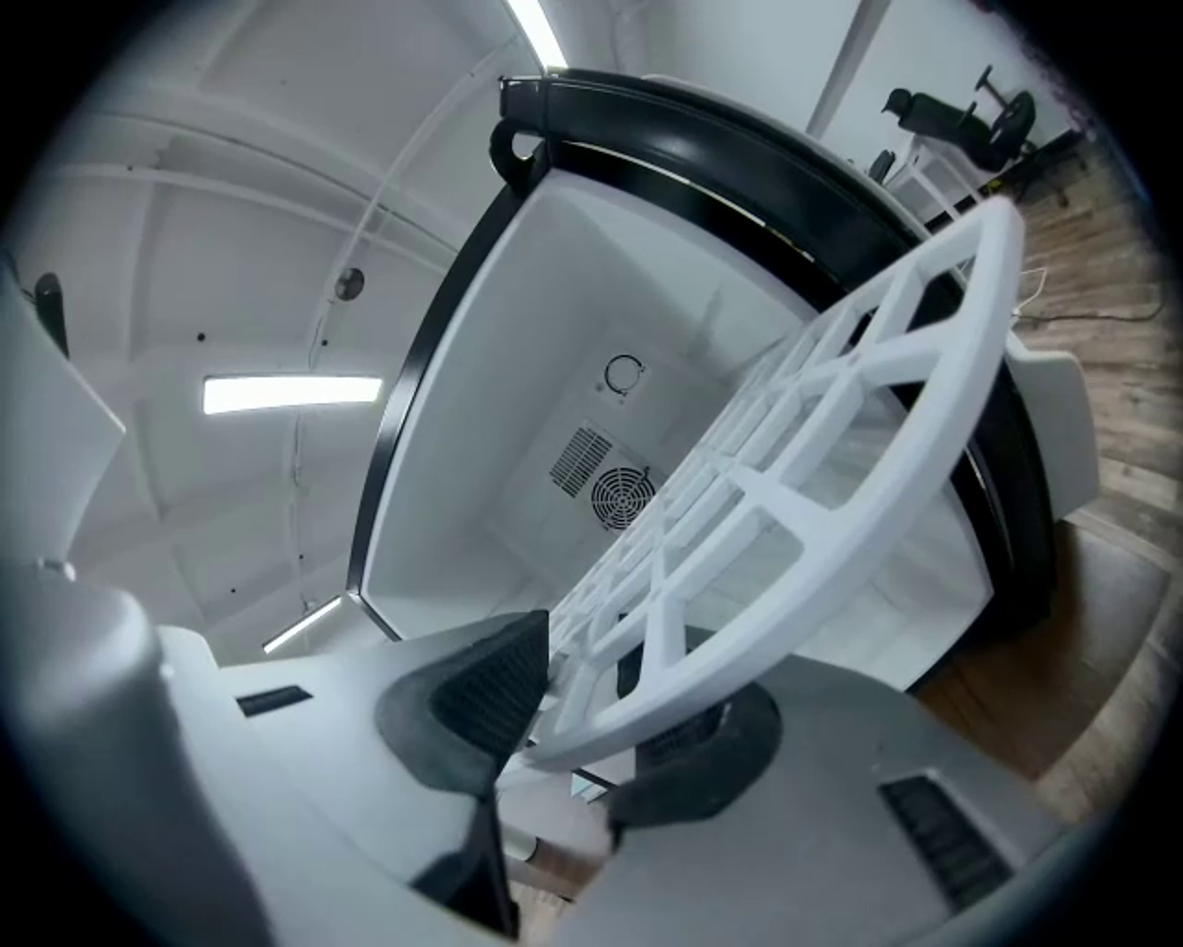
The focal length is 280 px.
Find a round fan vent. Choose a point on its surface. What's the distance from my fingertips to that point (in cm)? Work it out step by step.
Where the fingertips would meet: at (572, 605), depth ≈ 10.7 cm
Round fan vent: at (620, 494), depth ≈ 33.7 cm
Forward = object depth − fingertip depth = 33.7 − 10.7 = 23.0 cm
Right of the fingertips ≈ 4.4 cm
Down from the fingertips ≈ -2.7 cm
Distance = √(forward² + right² + down²) = √(23.0² + 4.4² + (-2.7)²) = 23.6 cm
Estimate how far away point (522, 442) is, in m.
0.333
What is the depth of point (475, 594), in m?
0.303
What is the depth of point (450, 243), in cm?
175.9
